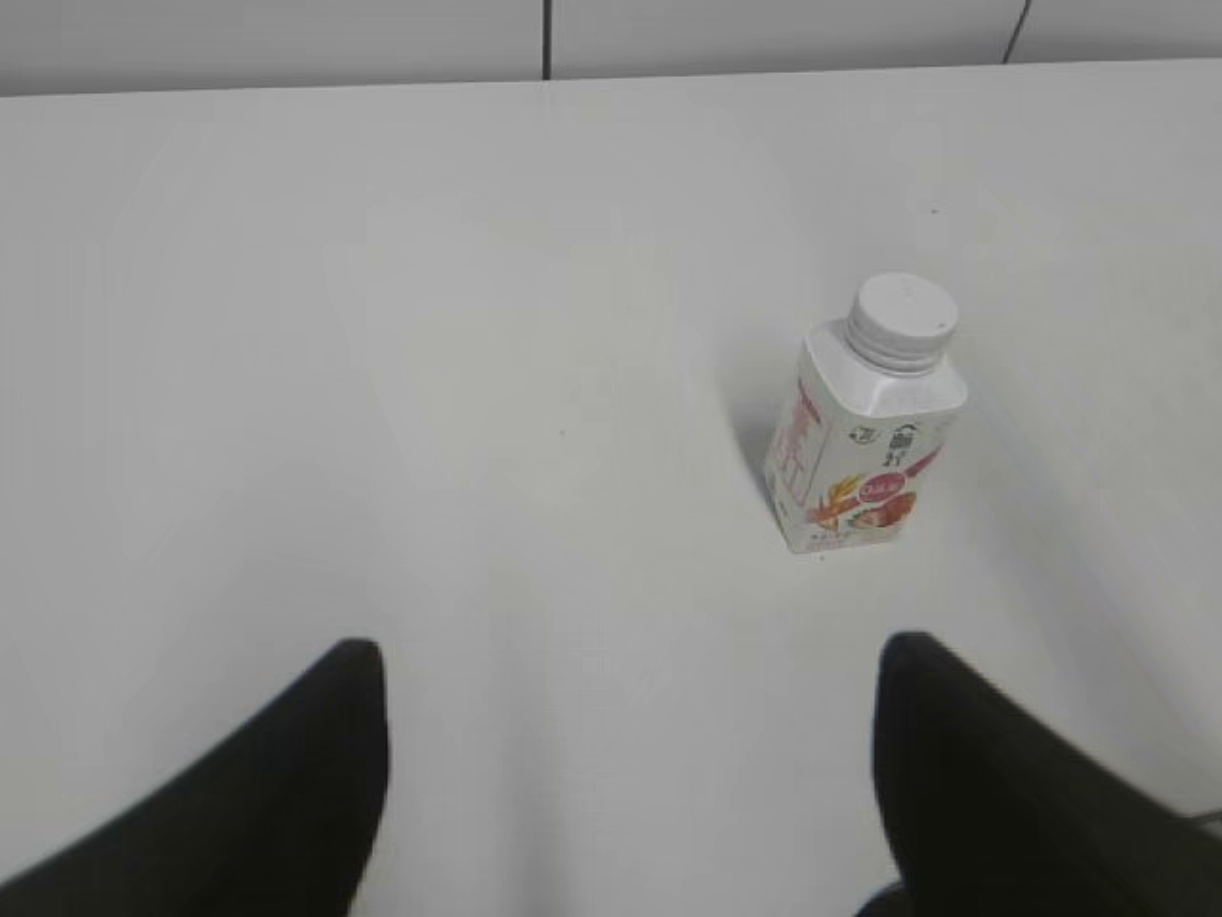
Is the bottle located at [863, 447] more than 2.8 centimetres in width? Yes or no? Yes.
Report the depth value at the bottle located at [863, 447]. 31.3 centimetres.
